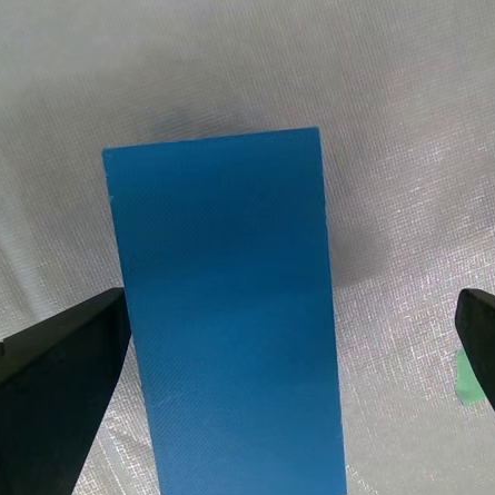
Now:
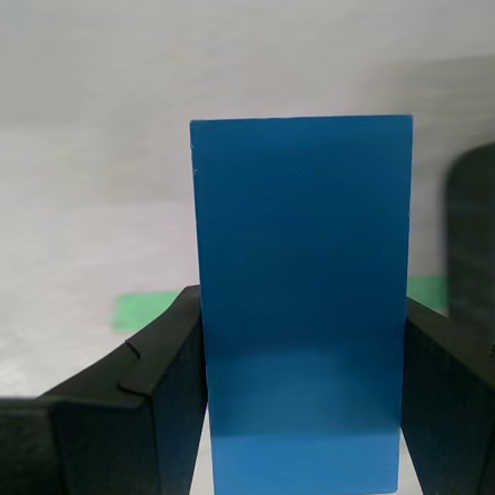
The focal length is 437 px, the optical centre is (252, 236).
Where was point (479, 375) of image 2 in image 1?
on the gripper
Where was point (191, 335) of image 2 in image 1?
on the gripper
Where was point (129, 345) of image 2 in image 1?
on the gripper
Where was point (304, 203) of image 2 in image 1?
moved
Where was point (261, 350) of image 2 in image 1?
moved
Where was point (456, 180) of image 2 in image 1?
out of view
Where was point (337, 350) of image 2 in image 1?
moved
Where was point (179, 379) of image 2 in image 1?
on the gripper
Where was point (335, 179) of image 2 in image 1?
moved
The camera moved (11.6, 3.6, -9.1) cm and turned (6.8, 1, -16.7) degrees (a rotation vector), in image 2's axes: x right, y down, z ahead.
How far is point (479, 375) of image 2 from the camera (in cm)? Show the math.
In image 1: it moves with the camera, so can't triangulate
Estimated depth ≈ 6.2 cm
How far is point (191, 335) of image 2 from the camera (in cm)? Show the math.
In image 1: it moves with the camera, so can't triangulate
Estimated depth ≈ 7.8 cm
